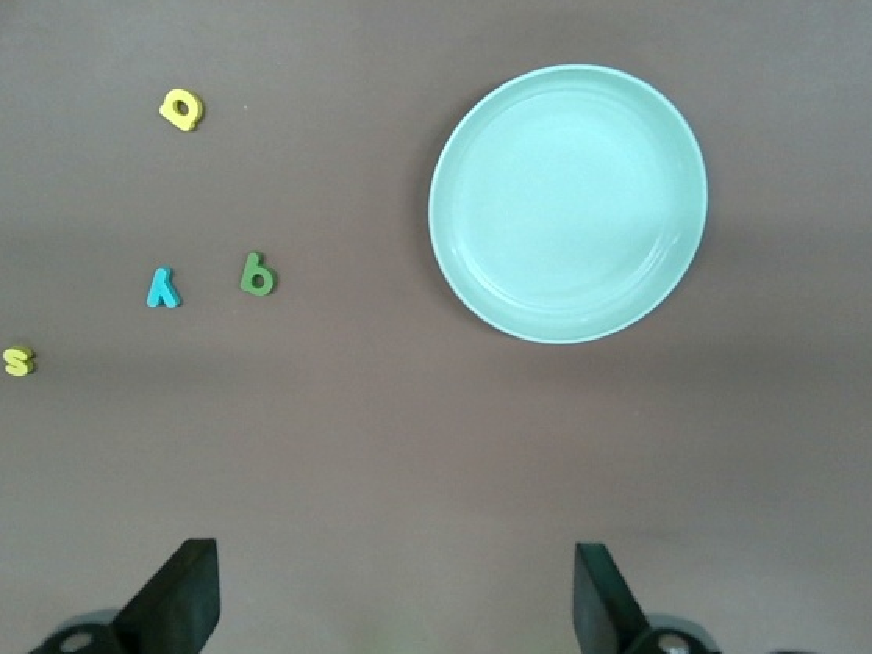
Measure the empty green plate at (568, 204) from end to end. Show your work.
Real span ≈ 20.0 cm
Edges: (428, 204), (708, 204)
Apparent span = 708 - 428 = 280 px
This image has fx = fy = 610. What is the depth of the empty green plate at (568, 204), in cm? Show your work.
Distance = focal length * real span / apparent span = 610 * 20.0 / 280 = 43.6 cm
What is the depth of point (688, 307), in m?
0.482
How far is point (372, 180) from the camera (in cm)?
45.4
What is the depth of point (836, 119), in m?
0.429
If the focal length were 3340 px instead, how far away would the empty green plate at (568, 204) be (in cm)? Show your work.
Distance = focal length * real span / apparent span = 3340 * 20.0 / 280 = 238.6 cm
